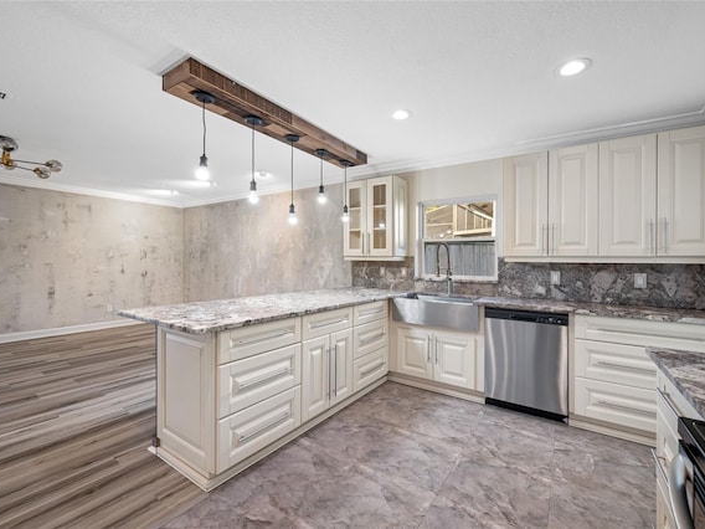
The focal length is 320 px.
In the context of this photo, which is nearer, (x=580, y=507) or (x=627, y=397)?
(x=580, y=507)

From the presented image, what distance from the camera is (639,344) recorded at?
231cm

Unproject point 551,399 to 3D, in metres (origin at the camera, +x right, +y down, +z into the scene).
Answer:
(1.64, 1.11, 2.64)

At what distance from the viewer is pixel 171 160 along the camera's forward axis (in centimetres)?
402

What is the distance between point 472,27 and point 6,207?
661 centimetres

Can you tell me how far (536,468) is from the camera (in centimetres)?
204

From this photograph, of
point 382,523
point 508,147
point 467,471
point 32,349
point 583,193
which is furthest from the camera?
point 32,349

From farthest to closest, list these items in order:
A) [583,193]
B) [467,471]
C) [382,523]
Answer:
[583,193] > [467,471] > [382,523]

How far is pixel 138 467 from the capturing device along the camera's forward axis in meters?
2.09

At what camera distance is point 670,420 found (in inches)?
43.8

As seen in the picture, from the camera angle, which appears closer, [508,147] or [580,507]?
[580,507]

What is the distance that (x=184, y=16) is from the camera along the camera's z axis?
159cm

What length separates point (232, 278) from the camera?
614 cm

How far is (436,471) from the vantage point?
2033mm

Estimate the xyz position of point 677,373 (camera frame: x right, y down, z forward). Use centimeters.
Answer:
(115, 39, 113)

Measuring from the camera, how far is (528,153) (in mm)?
3059

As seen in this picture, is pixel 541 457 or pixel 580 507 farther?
pixel 541 457

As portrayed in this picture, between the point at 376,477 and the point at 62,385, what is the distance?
134 inches

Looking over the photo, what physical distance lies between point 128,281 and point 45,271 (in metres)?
1.19

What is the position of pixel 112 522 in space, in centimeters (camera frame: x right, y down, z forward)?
(-120, 129, 166)

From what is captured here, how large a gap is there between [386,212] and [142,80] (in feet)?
8.14

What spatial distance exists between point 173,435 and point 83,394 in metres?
1.77

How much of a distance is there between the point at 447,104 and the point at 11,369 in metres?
5.40
